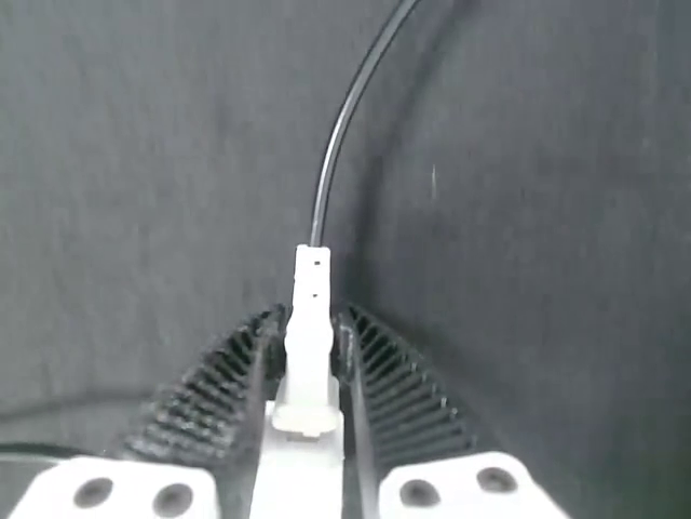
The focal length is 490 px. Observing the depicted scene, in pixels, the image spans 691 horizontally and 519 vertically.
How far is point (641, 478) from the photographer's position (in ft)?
0.476

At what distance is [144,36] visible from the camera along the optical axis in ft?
0.457

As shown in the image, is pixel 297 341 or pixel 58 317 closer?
pixel 297 341

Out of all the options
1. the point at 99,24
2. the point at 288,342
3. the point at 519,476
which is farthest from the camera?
the point at 99,24

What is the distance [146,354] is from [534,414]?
0.119 metres

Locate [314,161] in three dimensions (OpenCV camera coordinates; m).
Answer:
(-0.007, -0.026, 0.140)

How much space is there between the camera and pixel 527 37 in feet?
0.428

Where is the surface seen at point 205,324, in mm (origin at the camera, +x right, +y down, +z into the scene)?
(-41, 22, 150)

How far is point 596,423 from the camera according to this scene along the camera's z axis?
0.144 meters

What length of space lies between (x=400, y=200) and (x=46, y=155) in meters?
0.106

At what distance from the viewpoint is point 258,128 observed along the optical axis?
0.140 meters

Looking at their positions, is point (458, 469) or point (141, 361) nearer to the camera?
point (458, 469)

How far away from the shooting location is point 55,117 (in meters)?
0.145

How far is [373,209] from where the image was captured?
5.56 inches

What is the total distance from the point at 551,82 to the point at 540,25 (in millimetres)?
15

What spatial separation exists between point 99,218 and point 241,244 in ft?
0.143

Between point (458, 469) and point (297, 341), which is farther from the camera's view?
point (297, 341)

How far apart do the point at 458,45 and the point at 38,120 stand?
0.123 metres

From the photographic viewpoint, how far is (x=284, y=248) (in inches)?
5.70

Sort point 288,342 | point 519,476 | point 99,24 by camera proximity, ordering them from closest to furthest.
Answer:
point 519,476 → point 288,342 → point 99,24

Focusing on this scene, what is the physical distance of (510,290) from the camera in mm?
141

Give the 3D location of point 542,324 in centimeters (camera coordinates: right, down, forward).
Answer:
(5.9, 2.1, 14.2)

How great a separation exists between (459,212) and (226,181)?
0.222ft
